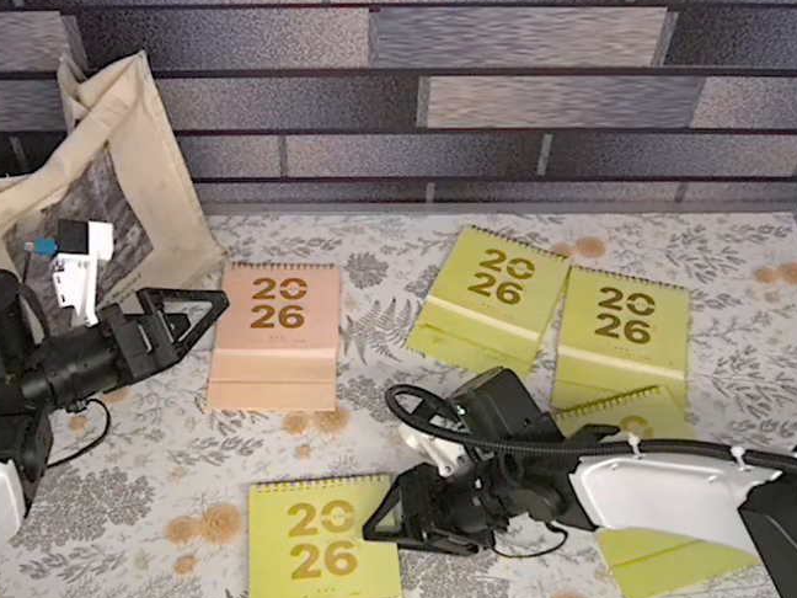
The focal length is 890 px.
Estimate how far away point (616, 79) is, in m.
1.13
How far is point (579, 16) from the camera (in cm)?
105.6
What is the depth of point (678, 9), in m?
1.05
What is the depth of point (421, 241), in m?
1.21
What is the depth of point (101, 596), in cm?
89.9
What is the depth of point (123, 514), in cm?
95.4
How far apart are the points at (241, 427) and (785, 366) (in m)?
0.66
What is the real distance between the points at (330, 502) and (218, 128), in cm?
52.3
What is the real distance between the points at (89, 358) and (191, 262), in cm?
46.8
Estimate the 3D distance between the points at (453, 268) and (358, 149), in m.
0.21
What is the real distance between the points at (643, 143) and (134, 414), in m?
0.75
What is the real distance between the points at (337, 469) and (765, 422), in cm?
49.5
